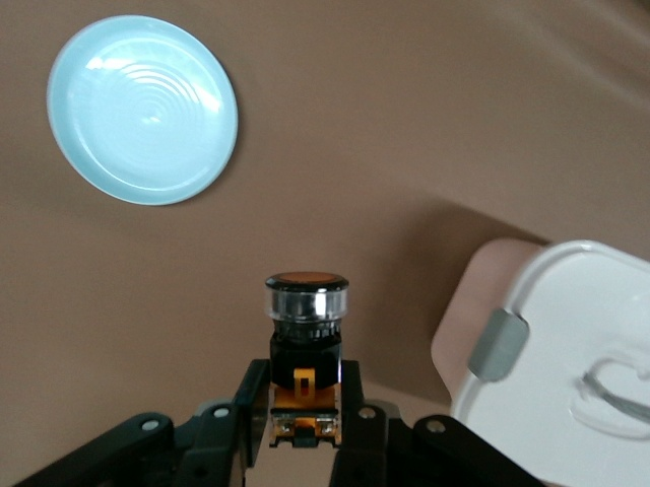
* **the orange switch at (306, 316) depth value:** 138 millimeters
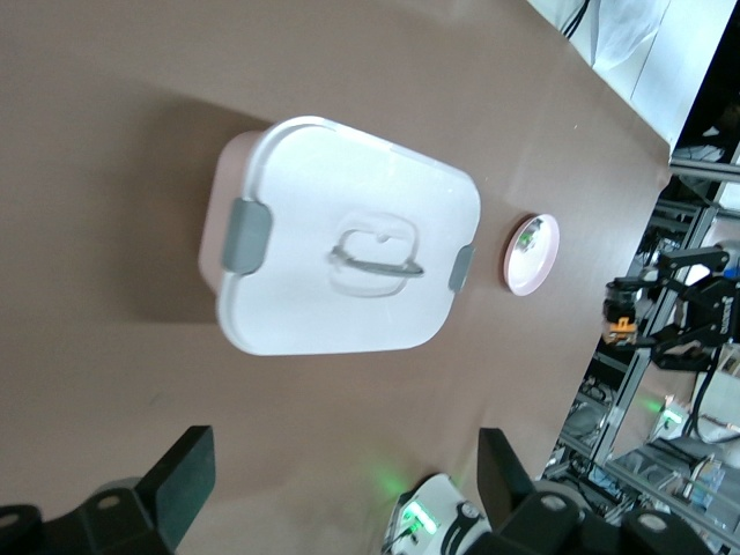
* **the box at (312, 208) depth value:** 427 millimeters
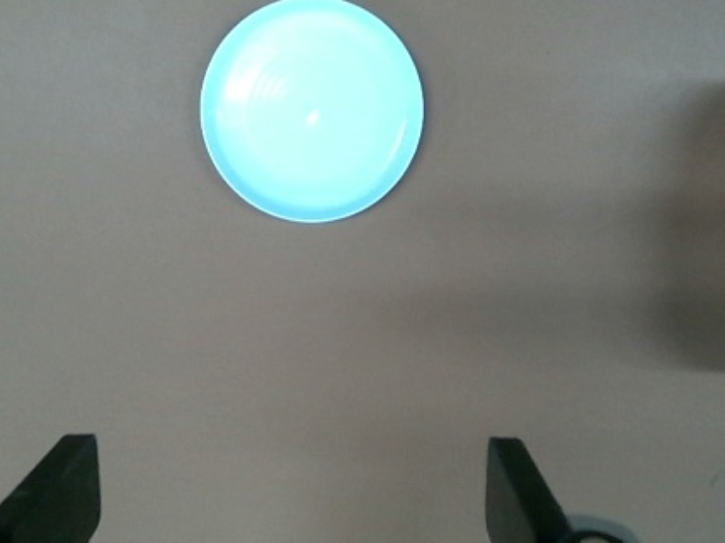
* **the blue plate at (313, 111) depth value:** 552 millimeters
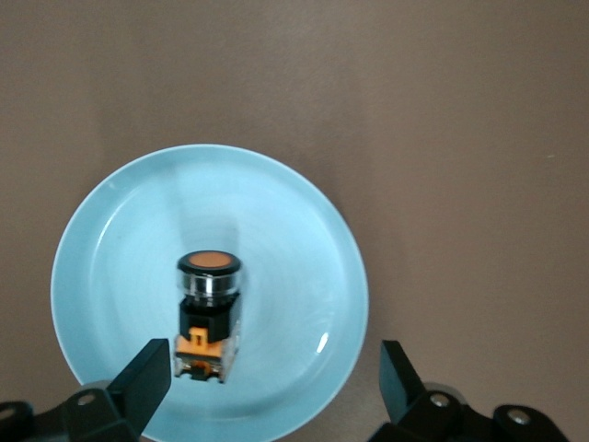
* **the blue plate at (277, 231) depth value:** 218 millimeters
